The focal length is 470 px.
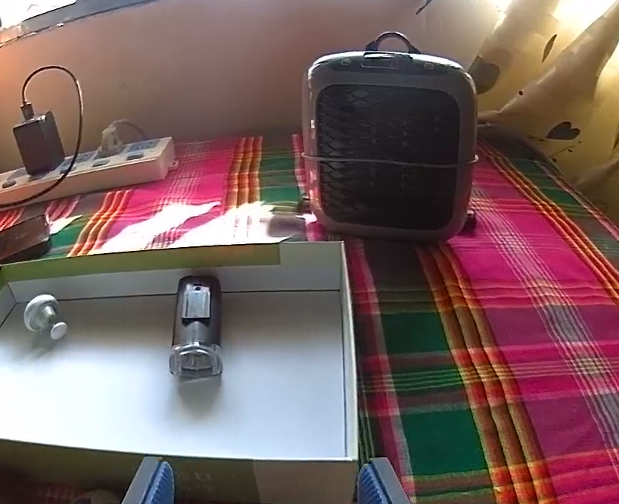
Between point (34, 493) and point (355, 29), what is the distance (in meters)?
0.568

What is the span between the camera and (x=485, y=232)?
0.360 metres

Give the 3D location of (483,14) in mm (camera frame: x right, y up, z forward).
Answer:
(222, 312, 513)

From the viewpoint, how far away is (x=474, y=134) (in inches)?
11.51

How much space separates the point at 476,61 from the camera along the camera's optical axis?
19.74 inches

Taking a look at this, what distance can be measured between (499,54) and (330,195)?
0.329 meters

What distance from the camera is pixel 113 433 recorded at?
200 millimetres

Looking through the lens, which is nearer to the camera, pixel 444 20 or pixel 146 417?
pixel 146 417

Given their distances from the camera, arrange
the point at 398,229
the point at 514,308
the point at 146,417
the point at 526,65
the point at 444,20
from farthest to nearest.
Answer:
the point at 444,20 → the point at 526,65 → the point at 398,229 → the point at 514,308 → the point at 146,417

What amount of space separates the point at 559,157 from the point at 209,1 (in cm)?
47.8

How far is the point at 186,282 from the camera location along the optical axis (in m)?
0.266

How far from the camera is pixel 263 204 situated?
0.403 metres

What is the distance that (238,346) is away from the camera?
0.249 m

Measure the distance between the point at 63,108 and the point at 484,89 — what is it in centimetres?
55.3

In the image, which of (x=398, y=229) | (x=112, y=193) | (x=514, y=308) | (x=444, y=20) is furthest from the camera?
(x=444, y=20)

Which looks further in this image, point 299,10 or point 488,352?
point 299,10

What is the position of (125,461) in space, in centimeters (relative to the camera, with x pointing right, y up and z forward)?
(-6.9, -7.7, 15.3)

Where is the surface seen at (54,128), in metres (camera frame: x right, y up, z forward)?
(-0.289, 0.159, 0.479)

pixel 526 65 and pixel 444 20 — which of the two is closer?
pixel 526 65

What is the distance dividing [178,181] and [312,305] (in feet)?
0.837

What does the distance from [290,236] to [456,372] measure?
169 mm

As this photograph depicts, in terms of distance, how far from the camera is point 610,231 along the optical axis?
0.372m

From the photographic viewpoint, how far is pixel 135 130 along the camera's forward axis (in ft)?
1.804
